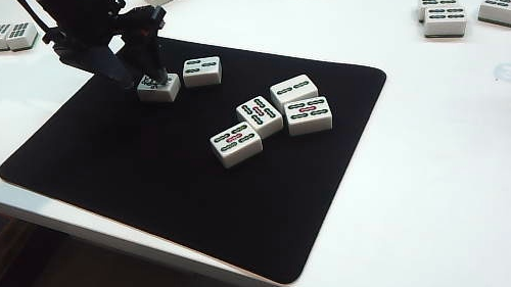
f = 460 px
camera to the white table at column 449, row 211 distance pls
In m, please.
about 0.394 m
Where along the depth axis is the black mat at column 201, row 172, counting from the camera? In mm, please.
about 473 mm
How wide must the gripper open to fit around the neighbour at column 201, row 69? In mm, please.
about 47 mm
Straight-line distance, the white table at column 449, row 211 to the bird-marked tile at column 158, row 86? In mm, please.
about 335 mm
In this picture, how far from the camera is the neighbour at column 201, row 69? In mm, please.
about 557 mm
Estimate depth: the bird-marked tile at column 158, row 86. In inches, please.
about 21.6 in
